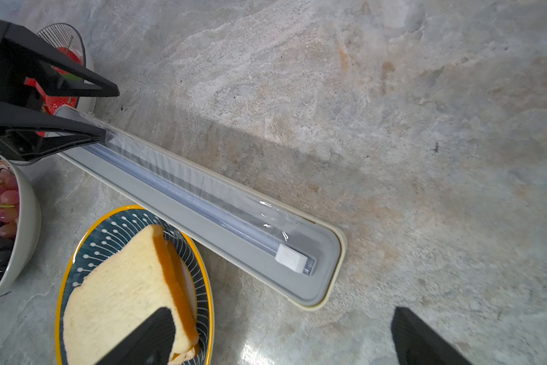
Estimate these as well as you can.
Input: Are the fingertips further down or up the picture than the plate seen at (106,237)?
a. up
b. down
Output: b. down
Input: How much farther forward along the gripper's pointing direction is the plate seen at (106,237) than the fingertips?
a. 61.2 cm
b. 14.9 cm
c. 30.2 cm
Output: b. 14.9 cm
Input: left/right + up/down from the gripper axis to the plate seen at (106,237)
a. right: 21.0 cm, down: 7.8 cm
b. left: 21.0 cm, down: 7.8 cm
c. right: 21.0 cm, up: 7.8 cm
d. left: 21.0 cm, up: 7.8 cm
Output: b. left: 21.0 cm, down: 7.8 cm
